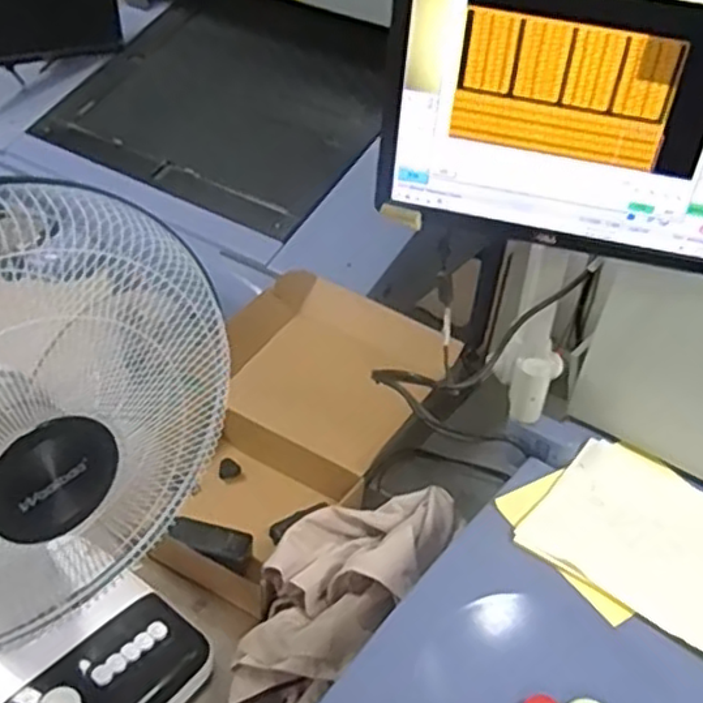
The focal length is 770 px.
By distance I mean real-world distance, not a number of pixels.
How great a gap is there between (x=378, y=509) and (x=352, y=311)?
1.485 ft

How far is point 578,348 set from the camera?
994 mm

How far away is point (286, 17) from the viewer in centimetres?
192.7

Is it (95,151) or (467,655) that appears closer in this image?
(467,655)

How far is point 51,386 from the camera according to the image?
774mm

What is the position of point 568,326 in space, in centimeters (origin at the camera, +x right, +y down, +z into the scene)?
(27.9, -3.1, 98.5)

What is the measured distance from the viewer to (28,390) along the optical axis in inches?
28.35

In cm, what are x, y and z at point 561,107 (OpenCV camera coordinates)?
(20.3, -23.2, 75.6)

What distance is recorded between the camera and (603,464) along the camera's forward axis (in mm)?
959

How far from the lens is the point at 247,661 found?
3.024ft

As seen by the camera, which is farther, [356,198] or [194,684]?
[356,198]

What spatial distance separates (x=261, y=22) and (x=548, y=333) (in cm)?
133.6

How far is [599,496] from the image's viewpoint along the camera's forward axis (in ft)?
3.03

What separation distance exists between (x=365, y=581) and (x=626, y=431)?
0.40 m

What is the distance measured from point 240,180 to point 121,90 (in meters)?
0.40

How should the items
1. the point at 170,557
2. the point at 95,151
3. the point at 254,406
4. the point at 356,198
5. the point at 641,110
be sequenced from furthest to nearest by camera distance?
1. the point at 95,151
2. the point at 356,198
3. the point at 254,406
4. the point at 170,557
5. the point at 641,110

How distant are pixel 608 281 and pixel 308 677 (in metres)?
0.60

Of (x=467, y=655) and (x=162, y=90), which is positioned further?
(x=162, y=90)

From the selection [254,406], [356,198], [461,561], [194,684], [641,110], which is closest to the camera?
[641,110]

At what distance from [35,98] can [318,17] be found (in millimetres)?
735

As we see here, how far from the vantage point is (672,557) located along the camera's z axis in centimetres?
85.4

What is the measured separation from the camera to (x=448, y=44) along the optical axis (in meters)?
0.75

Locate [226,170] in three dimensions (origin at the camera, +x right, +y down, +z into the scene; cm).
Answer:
(-27.6, -39.8, 179.0)
